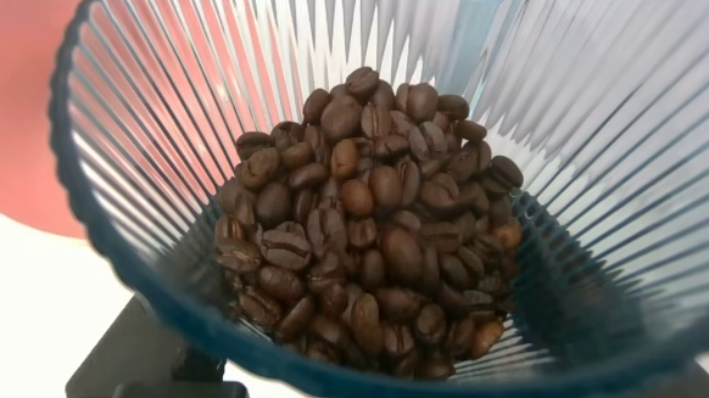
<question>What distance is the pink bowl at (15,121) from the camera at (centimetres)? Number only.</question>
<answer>20.0</answer>
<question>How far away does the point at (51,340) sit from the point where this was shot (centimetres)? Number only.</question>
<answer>20.7</answer>
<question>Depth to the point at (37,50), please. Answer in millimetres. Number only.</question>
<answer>205</answer>
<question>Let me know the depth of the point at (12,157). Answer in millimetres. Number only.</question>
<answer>190</answer>
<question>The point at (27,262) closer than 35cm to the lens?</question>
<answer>Yes.</answer>
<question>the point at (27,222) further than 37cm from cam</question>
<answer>No.</answer>
